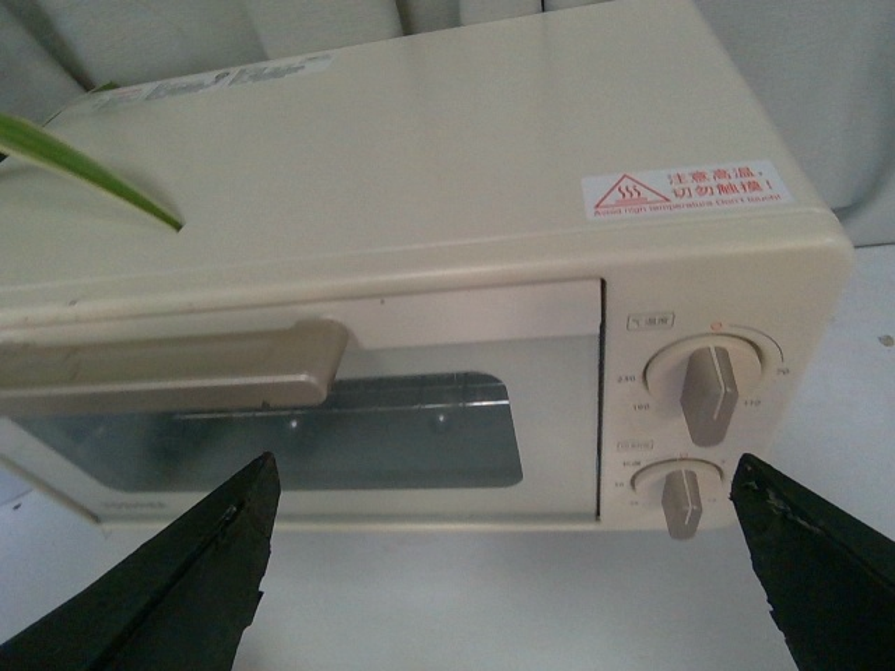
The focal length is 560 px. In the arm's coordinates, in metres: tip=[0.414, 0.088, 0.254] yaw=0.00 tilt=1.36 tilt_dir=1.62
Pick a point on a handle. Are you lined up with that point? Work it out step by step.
Handle: pixel (169, 366)
Going straight down, the gripper lands at: (500, 496)
Offset right in the picture ≈ -0.098 m
Offset up in the picture ≈ 0.060 m
Picture right, in the arm's axes = (cos(yaw), sin(yaw)) = (cos(0.00), sin(0.00)) = (1.000, 0.000)
Picture up, in the arm's axes = (-sin(yaw), cos(yaw)) = (0.000, 1.000)
Move = offset right × picture right + offset up × picture up = -0.098 × (1.000, 0.000) + 0.060 × (0.000, 1.000) = (-0.098, 0.060) m
New position = tip + move = (0.414, 0.088) + (-0.098, 0.060) = (0.316, 0.148) m
Length of the move = √((-0.098)² + 0.060²) = 0.115 m
Lined up (within 0.02 m)? 0.115 ≥ 0.02, so no
